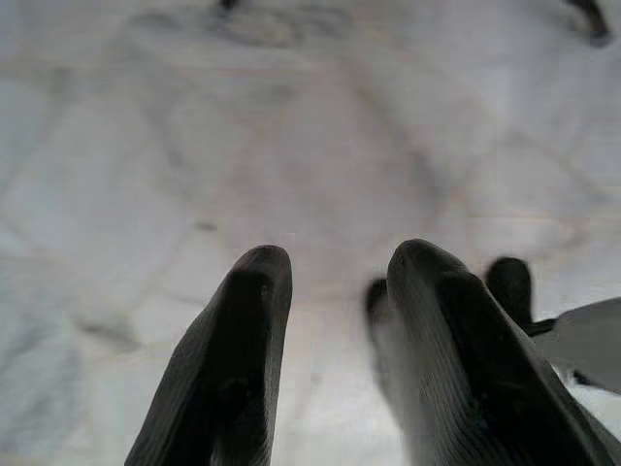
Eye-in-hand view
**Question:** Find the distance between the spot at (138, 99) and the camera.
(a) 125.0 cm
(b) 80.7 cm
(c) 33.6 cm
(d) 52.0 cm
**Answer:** b

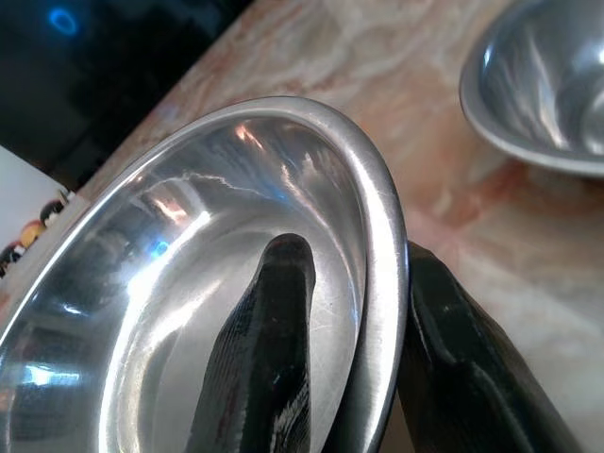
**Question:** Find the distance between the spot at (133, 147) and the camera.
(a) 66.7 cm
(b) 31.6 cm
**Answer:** a

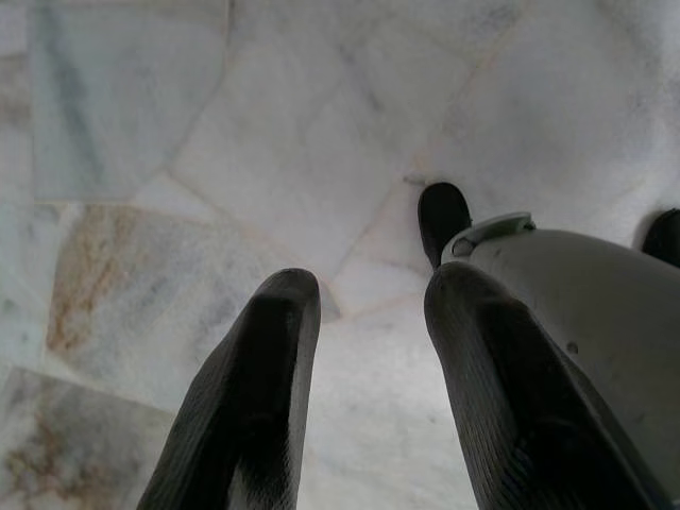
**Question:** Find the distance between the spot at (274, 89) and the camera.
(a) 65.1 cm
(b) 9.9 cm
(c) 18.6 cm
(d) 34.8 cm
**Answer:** a

